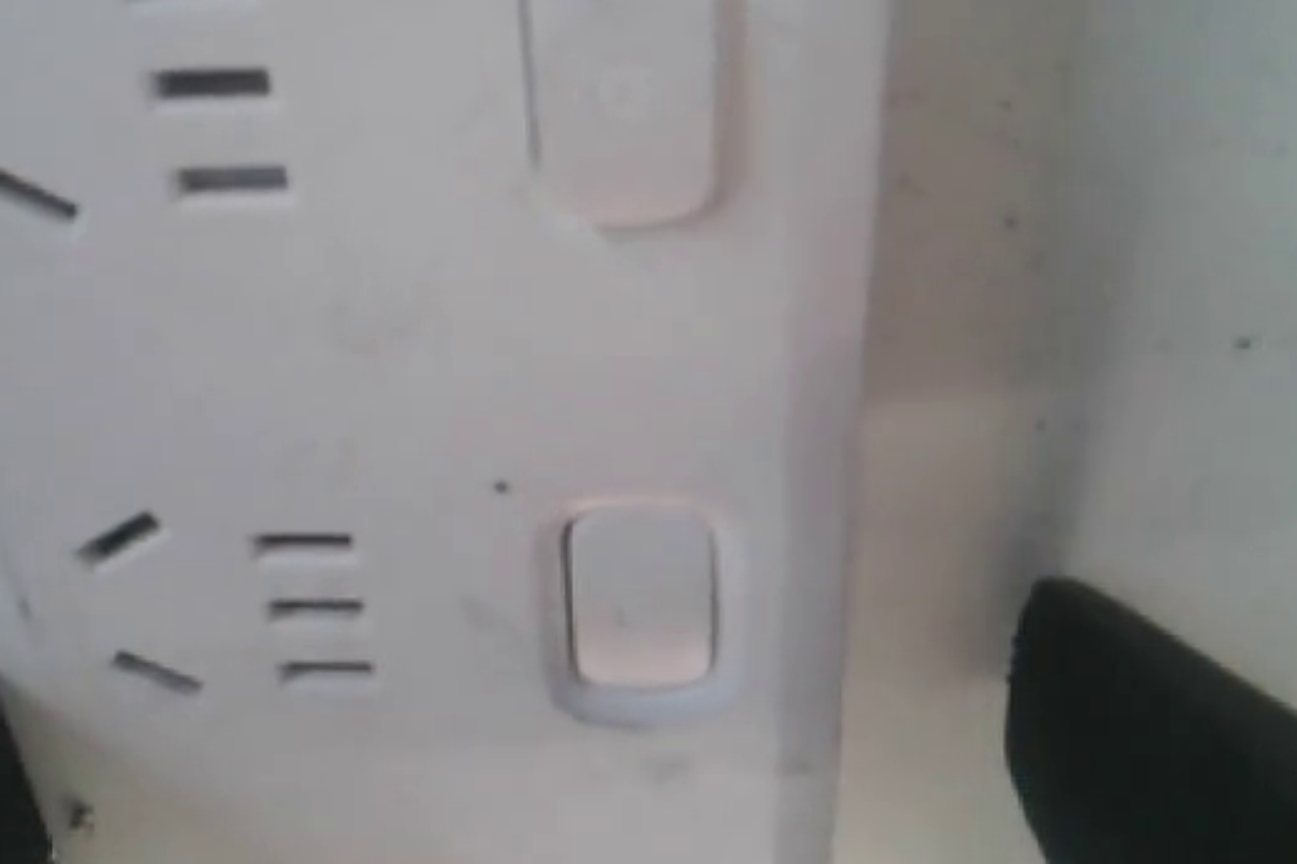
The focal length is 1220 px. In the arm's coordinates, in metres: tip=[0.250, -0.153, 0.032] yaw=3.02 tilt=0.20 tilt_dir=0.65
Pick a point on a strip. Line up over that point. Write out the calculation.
Strip: at (387, 369)
Going straight down, the gripper lands at: (545, 667)
Gap right in the image ≈ -0.008 m
Gap up in the image ≈ 0.044 m
Image right, in the arm's axes = (cos(yaw), sin(yaw)) = (cos(3.02), sin(3.02)) = (-0.993, 0.121)
Image up, in the arm's axes = (-sin(yaw), cos(yaw)) = (-0.121, -0.993)
Move = gap right * image right + gap up * image up = -0.008 * (-0.993, 0.121) + 0.044 * (-0.121, -0.993) = (0.003, -0.045) m
Target = tip + move = (0.250, -0.153) + (0.003, -0.045) = (0.253, -0.198) m
Distance to move = sqrt(0.003^2 + (-0.045)^2) = 0.045 m
Lined up already (within 0.02 m)? 0.045 >= 0.02, so no
